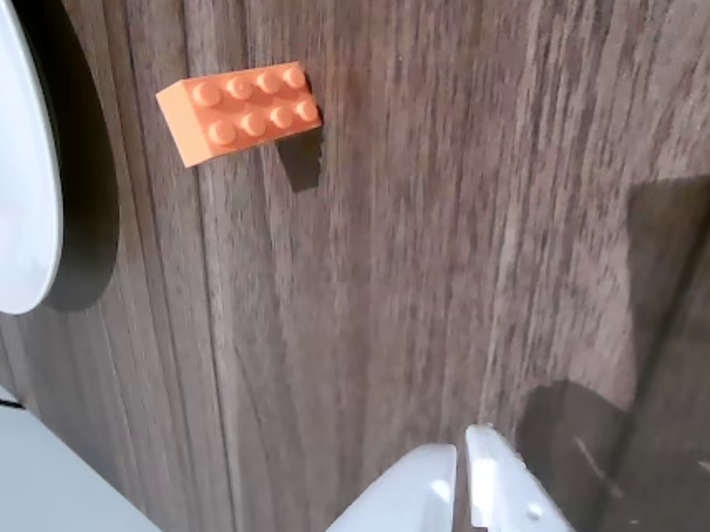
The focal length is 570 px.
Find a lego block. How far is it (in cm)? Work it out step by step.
Pixel: (228, 111)
Opposite edges: (228, 73), (250, 146)
Apparent size = √((250 - 228)² + (146 - 73)²) = 76 px
Actual size ≈ 1.6 cm
Depth = focal length · actual size / apparent size = 570 · 1.6 / 76 = 12.0 cm
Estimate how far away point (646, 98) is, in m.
0.10
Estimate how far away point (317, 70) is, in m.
0.14
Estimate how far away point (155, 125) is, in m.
0.19
